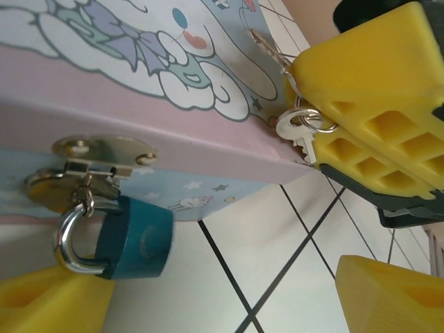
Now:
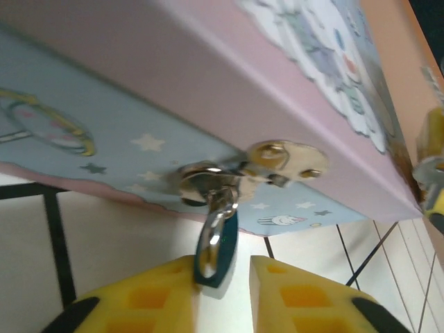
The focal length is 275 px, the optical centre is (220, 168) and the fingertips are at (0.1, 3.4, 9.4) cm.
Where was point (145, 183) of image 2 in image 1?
[12, 202]
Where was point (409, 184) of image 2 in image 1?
[287, 143]
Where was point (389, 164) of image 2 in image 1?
[250, 129]
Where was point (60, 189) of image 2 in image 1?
out of view
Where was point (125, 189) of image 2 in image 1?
[5, 212]
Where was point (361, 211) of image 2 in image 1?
[250, 179]
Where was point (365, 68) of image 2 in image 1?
[228, 37]
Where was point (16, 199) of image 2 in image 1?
out of view
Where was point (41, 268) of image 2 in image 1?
out of view
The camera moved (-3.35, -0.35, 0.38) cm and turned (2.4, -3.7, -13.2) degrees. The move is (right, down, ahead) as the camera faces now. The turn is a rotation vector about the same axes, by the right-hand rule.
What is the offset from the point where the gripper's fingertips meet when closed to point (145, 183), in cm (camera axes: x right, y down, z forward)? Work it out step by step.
Match in image 1: (12, 202)
Lens distortion: small
Corrected for the turn = (12, 202) rotated by (-2.4, 3.7, 13.2) degrees = (35, 167)
Shift in x = 35 - 145 = -110 px
Pixels from centre = 35 - 220 = -185 px
Depth = (focal length * move right - pixels from centre * move ahead) / shift = (275 * (-3.35) - (-185) * 0.38) / (-110) = (-921.25 - (-70.3)) / (-110) = -850.95 / (-110) = 7.7 cm
Right of the camera = (x - centre x) * depth / focal length = (145 - 220) * 7.7 / 275 = -2.1 cm
Down from the camera = (y - centre y) * depth / focal length = (183 - 168) * 7.7 / 275 = 0.4 cm
Offset = (right, down, depth) - fingertips = (-2.1, 0.4, 7.7) - (0.1, 3.4, 9.4) = (-2.2, -3.0, -1.7) cm
Would the fingertips close on that exact spot? no
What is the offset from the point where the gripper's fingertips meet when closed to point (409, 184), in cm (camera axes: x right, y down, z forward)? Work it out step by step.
Match in image 1: (287, 143)
Lens distortion: small
Corrected for the turn = (287, 143) rotated by (-2.4, 3.7, 13.2) degrees = (309, 172)
Shift in x = 309 - 409 = -100 px
Pixels from centre = 309 - 220 = 89 px
Depth = (focal length * move right - pixels from centre * move ahead) / shift = (275 * (-3.35) - 89 * 0.38) / (-100) = (-921.25 - 33.82) / (-100) = -955.07 / (-100) = 9.6 cm
Right of the camera = (x - centre x) * depth / focal length = (409 - 220) * 9.6 / 275 = 6.6 cm
Down from the camera = (y - centre y) * depth / focal length = (184 - 168) * 9.6 / 275 = 0.6 cm
Offset = (right, down, depth) - fingertips = (6.6, 0.6, 9.6) - (0.1, 3.4, 9.4) = (6.5, -2.8, 0.2) cm
Would the fingertips close on that exact spot? no
